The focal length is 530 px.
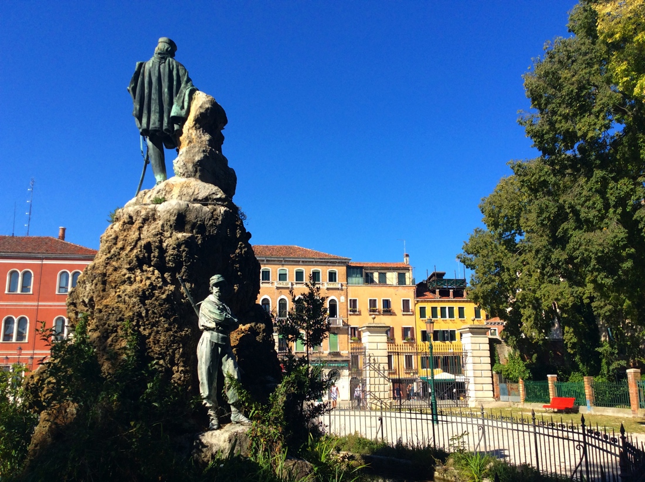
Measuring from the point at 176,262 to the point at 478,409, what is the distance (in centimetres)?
1747

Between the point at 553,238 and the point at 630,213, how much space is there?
14.6 ft

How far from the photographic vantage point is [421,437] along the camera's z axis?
14.4 meters

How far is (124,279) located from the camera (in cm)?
709

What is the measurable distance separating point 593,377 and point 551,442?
13.9m

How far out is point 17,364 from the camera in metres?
8.26

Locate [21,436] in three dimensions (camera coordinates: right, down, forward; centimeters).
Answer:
(-353, 229, 616)

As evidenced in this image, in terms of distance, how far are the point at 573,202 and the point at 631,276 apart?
3292 millimetres

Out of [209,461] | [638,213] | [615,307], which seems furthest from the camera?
[615,307]

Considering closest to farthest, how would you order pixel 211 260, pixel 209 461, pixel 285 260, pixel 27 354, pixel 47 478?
1. pixel 47 478
2. pixel 209 461
3. pixel 211 260
4. pixel 27 354
5. pixel 285 260

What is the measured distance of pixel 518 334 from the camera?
3045cm

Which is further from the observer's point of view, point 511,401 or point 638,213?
point 511,401

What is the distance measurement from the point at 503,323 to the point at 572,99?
2786 cm

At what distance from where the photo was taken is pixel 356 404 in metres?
21.8

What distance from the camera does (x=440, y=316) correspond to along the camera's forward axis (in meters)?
47.1

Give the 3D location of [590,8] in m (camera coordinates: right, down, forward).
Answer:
(9.11, -7.88, 17.83)

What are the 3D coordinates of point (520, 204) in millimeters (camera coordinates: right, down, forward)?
(11185, -2049, 29594)

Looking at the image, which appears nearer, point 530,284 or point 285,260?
point 530,284

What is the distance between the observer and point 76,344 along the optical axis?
19.9 feet

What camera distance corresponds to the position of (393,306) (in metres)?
46.7

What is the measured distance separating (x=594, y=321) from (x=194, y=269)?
2713 centimetres

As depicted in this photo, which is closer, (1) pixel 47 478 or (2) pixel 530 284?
(1) pixel 47 478

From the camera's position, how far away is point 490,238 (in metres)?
32.2
